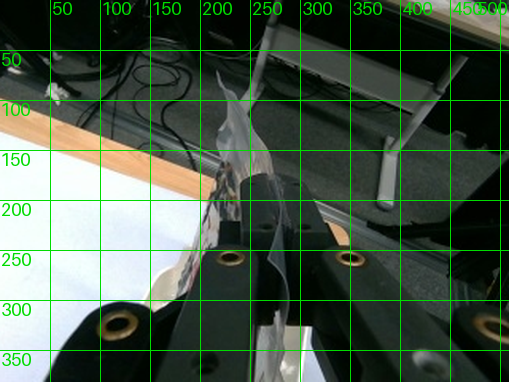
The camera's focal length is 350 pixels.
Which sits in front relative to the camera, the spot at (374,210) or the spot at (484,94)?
the spot at (374,210)
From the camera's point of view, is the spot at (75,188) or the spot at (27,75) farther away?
the spot at (27,75)
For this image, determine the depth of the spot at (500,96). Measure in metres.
roughly 1.66 meters
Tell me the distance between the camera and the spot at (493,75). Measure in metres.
roughly 1.61 meters
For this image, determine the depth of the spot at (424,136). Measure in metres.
roughly 1.81 meters
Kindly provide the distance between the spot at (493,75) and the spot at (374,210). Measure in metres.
roughly 0.89 meters
